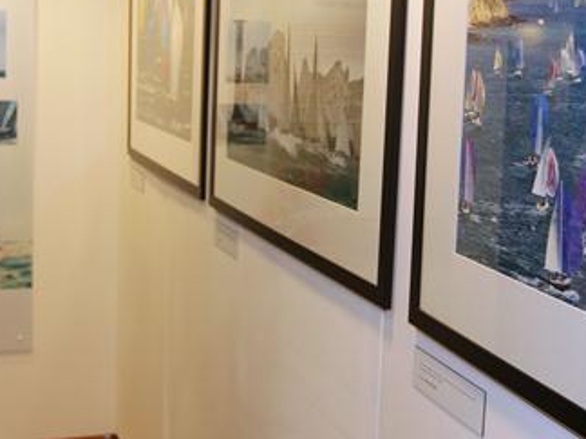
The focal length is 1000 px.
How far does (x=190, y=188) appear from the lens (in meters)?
3.03

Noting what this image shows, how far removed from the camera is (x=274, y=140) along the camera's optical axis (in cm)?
233

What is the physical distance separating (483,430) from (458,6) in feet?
2.11

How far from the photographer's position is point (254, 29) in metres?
2.43

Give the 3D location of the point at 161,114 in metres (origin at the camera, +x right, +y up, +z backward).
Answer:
(-0.45, 0.36, -3.38)

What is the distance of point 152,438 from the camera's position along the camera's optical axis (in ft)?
12.2

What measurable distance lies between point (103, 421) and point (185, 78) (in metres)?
1.98

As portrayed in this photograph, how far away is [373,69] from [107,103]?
2.55m

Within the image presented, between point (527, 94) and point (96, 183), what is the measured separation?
10.3ft

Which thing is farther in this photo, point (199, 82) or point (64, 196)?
point (64, 196)

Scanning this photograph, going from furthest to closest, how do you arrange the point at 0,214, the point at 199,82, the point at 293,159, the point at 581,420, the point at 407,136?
1. the point at 0,214
2. the point at 199,82
3. the point at 293,159
4. the point at 407,136
5. the point at 581,420

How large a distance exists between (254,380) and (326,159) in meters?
0.80

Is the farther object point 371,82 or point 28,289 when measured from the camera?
point 28,289

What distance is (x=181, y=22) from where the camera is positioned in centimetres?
313

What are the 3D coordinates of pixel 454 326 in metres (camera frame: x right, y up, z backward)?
(0.25, -0.16, -1.56)

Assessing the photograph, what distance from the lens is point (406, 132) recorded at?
1.73 metres

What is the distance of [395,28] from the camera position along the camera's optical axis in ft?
5.66

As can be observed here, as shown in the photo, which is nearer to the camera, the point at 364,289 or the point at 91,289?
the point at 364,289

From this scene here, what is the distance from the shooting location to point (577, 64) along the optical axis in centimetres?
122

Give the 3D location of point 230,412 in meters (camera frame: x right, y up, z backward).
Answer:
(-0.17, -0.53, -2.78)

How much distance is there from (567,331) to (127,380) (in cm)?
311

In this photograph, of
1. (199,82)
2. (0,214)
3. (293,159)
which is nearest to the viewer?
(293,159)

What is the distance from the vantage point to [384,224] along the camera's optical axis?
1793 mm
